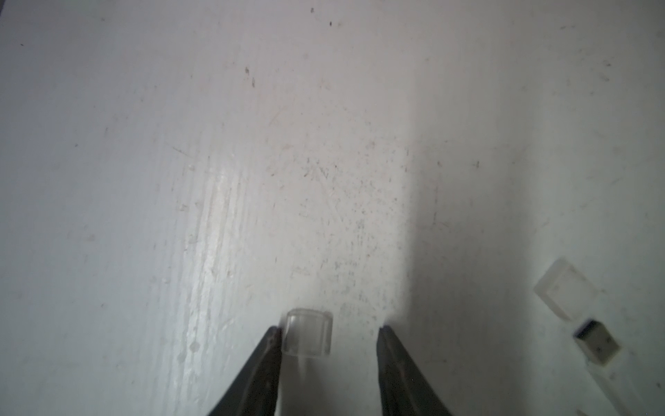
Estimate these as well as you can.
Any idea how wide the white cap is? Report lengths in millimetres.
25 mm

